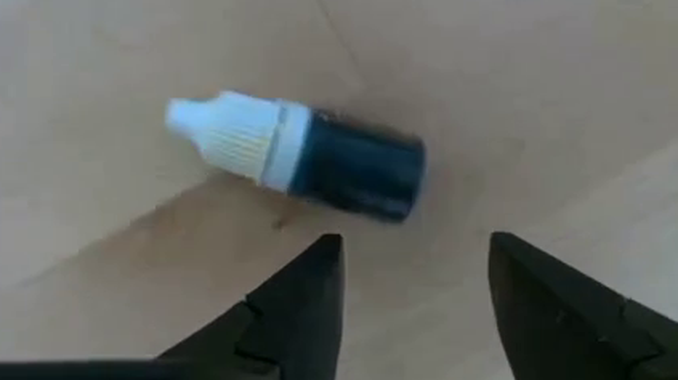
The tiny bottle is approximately 17 millimetres in width.
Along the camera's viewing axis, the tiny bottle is 97 millimetres out.
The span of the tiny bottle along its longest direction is 52 millimetres.
